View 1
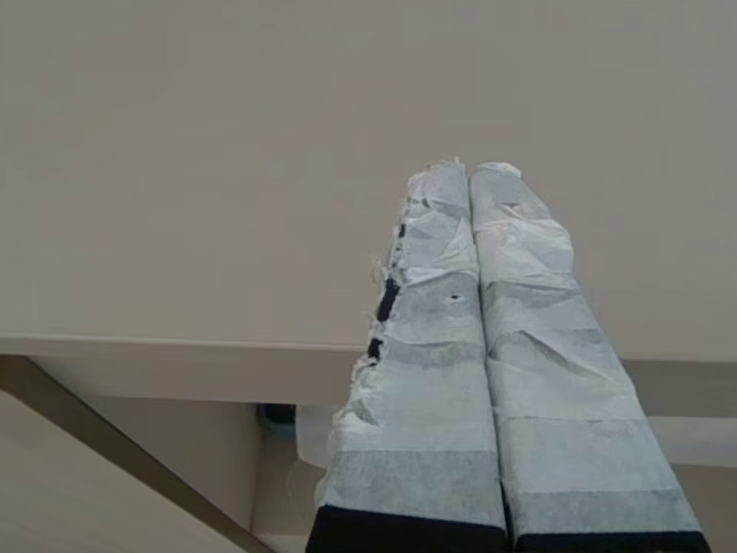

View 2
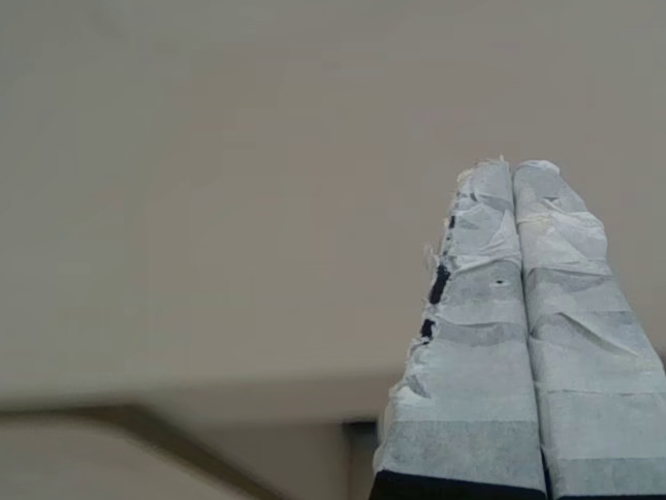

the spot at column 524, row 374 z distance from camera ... 9 cm
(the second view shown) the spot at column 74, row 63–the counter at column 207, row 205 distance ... 13 cm
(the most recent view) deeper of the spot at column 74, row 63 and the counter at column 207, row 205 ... The spot at column 74, row 63
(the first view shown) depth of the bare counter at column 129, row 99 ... 29 cm
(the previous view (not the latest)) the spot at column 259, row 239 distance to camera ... 25 cm
